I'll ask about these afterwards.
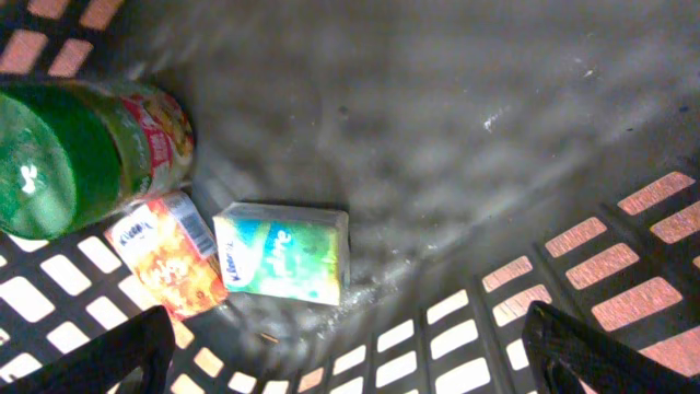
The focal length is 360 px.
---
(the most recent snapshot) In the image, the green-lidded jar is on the left.
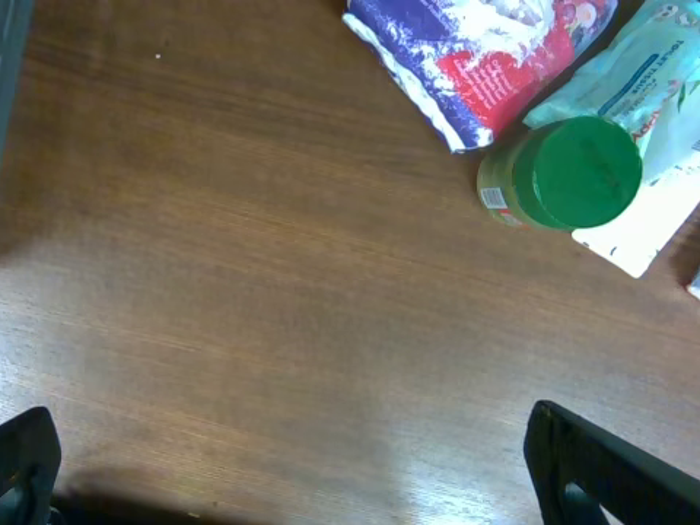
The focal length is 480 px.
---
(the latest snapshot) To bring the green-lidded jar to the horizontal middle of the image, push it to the left.
